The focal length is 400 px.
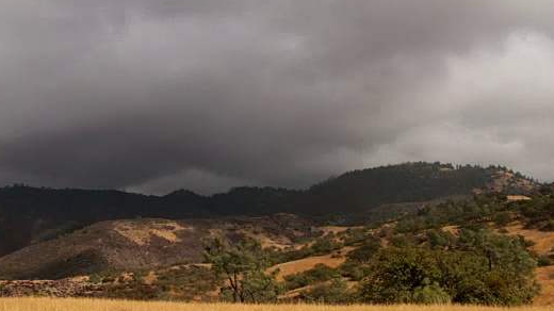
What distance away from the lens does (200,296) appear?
170 feet

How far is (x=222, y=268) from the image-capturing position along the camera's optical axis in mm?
34319

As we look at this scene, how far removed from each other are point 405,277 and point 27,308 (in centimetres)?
1958

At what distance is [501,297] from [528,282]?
11.5 m

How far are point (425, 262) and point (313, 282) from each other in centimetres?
3296

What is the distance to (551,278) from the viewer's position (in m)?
39.7

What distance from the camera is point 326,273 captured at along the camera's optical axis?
60334mm

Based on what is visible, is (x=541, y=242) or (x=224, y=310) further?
(x=541, y=242)

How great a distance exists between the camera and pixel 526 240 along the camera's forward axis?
59993 mm

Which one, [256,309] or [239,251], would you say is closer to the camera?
[256,309]

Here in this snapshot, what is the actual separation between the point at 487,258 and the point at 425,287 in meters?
21.0

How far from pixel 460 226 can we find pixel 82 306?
75.9 metres

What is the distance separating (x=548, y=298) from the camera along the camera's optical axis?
1198 inches

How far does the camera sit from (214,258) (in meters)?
34.2

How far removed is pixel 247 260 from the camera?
34985 mm

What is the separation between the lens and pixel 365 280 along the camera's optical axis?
27.5 m

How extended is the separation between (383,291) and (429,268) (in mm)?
3041

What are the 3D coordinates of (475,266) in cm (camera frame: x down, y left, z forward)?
(736, -1304, 2680)

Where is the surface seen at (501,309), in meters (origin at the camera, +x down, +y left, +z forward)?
(4.83, -7.00, 12.74)

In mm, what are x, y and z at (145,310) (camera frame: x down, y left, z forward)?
(5004, 4246, 12655)

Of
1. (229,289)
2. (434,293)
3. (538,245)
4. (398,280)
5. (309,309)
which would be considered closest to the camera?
(309,309)

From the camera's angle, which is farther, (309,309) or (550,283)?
(550,283)

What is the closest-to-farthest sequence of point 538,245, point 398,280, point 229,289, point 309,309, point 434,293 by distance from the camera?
point 309,309 < point 434,293 < point 398,280 < point 229,289 < point 538,245
